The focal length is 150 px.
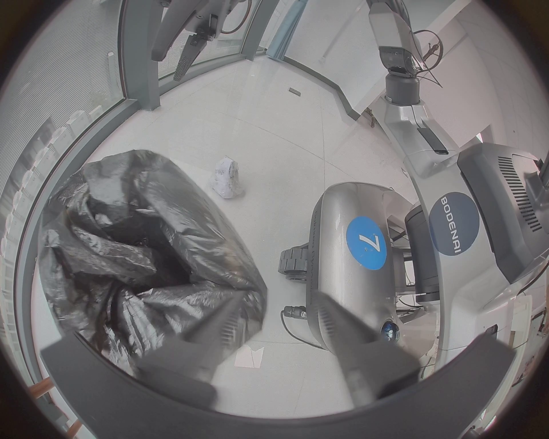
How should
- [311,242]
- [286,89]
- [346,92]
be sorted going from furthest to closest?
[346,92] > [286,89] > [311,242]

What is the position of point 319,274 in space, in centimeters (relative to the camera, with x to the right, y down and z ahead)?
(7.1, 8.6, 22.2)

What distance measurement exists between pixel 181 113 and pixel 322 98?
148.0cm

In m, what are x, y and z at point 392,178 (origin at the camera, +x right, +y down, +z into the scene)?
(1.101, -0.389, 1.129)

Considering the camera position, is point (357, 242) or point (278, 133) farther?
point (278, 133)

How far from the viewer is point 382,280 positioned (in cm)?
20.9

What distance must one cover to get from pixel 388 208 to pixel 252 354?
0.507m

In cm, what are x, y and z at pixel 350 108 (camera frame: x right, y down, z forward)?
(87.9, -128.8, 134.3)

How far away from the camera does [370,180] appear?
34.02 inches

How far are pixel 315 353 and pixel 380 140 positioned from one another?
7.466 feet

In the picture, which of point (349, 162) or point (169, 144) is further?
point (349, 162)

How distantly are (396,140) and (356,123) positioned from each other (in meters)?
1.599

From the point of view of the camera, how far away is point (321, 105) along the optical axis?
1116mm

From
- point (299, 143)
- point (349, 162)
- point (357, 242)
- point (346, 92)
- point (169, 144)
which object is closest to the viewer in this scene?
point (357, 242)

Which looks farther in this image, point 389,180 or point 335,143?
point 389,180

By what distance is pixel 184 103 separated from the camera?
51.0cm

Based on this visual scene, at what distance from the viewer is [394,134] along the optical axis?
234 millimetres

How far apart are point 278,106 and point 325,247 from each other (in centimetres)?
92.5

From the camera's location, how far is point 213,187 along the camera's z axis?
0.407 meters

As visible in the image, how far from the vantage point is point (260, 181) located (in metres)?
0.500

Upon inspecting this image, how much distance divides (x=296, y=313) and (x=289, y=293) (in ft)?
0.354

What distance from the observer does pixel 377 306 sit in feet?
0.616

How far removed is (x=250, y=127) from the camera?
59.6cm
